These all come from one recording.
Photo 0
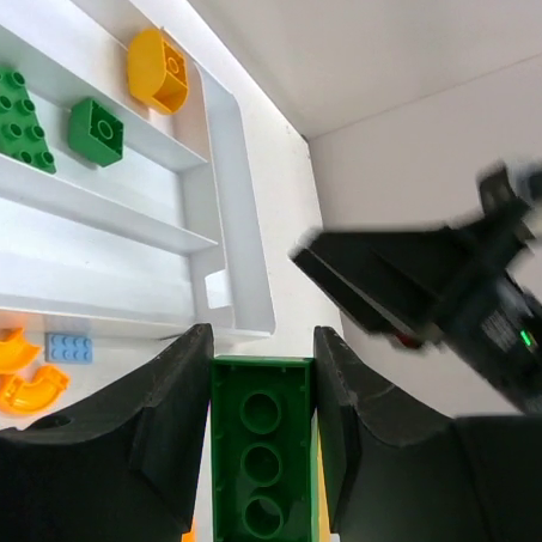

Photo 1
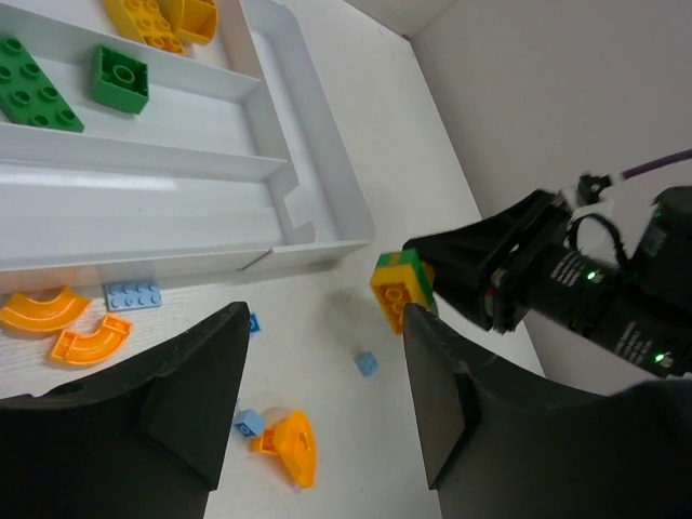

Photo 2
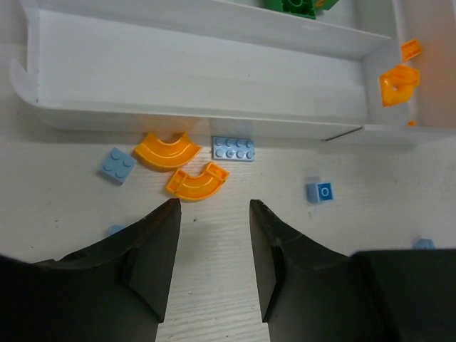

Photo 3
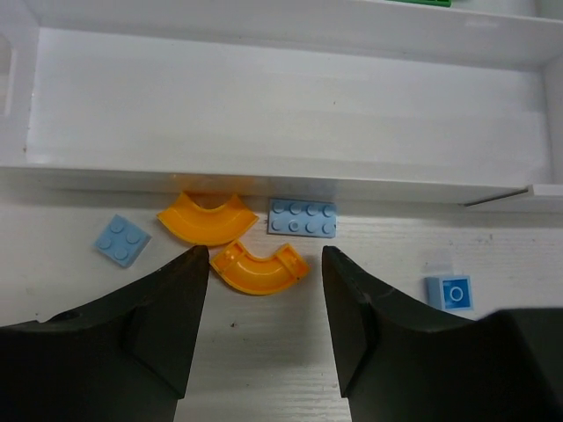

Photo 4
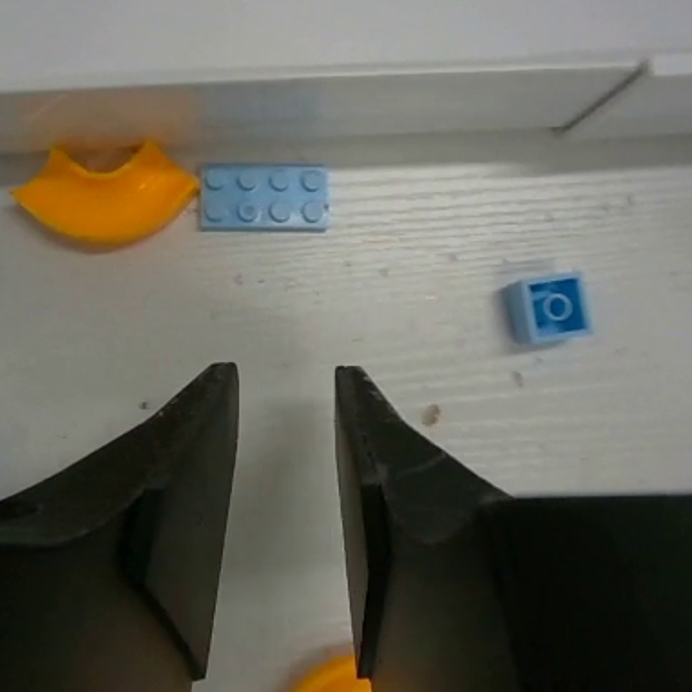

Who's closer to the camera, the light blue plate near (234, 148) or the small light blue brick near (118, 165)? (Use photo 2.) Should be the small light blue brick.
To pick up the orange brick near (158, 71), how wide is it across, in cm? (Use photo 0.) I'd estimate 5.0 centimeters.
